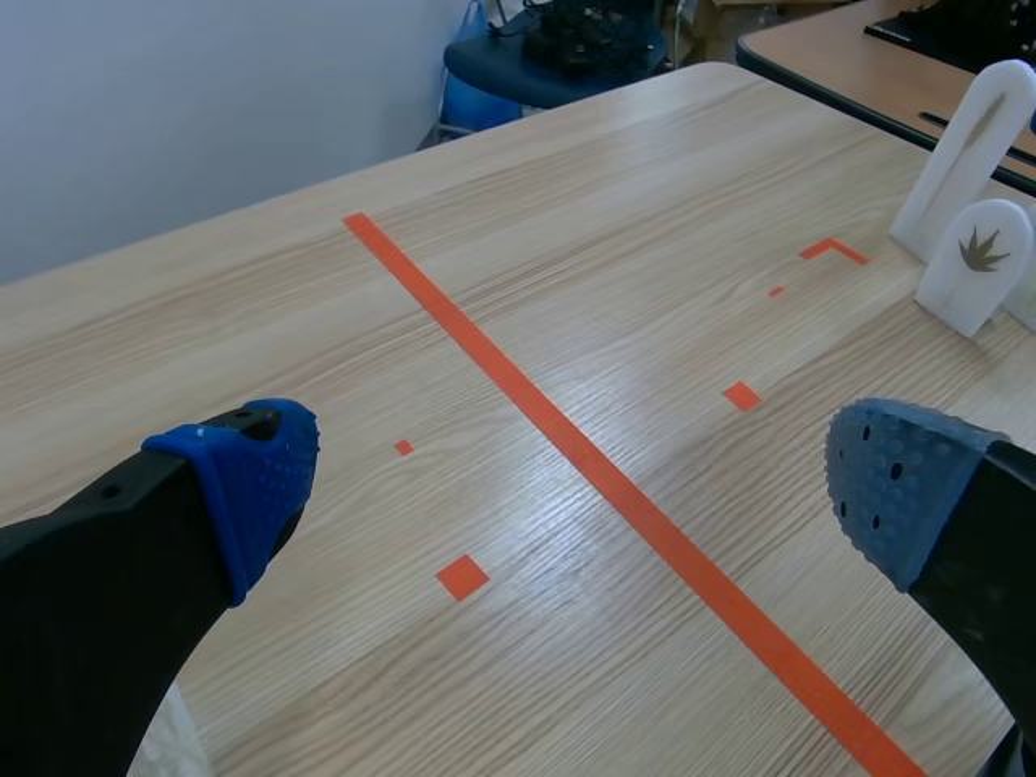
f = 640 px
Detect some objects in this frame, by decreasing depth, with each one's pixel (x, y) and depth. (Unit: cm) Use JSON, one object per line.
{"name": "blue plastic bag", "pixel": [465, 106], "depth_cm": 175.5}
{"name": "dark blue chair", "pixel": [496, 65], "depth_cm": 149.8}
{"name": "white bookend", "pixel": [1001, 101], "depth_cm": 43.9}
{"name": "white bookend", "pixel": [986, 250], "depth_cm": 43.2}

